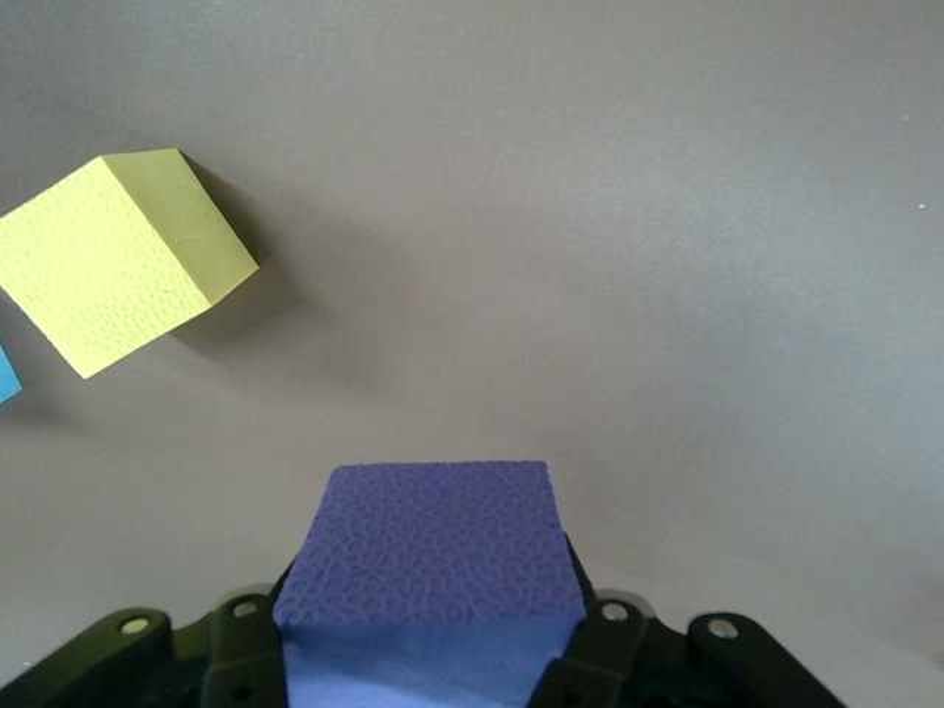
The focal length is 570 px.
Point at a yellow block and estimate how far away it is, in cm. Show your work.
Position in the image: (123, 251)
Endpoints: (27, 312), (209, 197)
Span in pixels = √((209 − 27)² + (312 − 197)²) = 215 px
Physical span ≈ 8.2 cm
Depth = focal length × physical span ÷ span in pixels = 570 × 8.2 ÷ 215 = 21.7 cm
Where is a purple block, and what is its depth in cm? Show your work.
Position in the image: (431, 593)
Endpoints: (285, 584), (577, 584)
Span in pixels = 577 − 285 = 292 px
Physical span ≈ 5.8 cm
Depth = focal length × physical span ÷ span in pixels = 570 × 5.8 ÷ 292 = 11.3 cm
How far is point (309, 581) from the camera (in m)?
0.113
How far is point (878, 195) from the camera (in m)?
0.266
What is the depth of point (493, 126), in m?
0.247
